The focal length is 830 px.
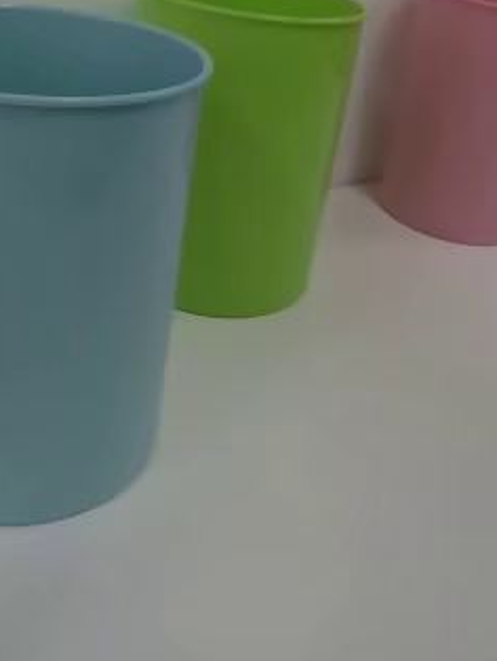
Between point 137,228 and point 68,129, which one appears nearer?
point 68,129

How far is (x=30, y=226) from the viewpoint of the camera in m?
0.335

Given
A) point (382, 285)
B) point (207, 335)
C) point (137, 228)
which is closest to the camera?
point (137, 228)

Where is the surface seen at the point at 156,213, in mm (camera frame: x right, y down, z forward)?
(-41, -53, 367)

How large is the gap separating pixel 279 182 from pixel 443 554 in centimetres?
25.8

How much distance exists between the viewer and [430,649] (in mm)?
388

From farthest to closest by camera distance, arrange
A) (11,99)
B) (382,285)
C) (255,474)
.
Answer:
(382,285) → (255,474) → (11,99)

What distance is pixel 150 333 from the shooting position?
0.409 m

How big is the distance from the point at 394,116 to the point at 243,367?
35.3cm

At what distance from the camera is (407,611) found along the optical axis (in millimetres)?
406

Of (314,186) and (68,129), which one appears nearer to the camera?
(68,129)

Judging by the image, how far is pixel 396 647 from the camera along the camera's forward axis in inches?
15.26

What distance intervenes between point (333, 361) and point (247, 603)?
220mm

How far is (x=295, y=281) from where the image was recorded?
626 mm

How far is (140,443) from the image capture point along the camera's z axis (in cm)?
44.9

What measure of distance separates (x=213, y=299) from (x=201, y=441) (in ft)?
0.445

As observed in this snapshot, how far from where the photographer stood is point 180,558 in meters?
0.422

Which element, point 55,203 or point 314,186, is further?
point 314,186

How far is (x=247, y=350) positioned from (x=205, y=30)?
0.219 m

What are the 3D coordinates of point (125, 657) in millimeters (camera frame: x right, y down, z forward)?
(-52, 138, 371)

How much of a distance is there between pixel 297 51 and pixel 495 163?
0.957ft

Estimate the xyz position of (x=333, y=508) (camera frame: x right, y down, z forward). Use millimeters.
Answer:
(46, 95, 462)

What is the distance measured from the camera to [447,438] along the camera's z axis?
0.526 m
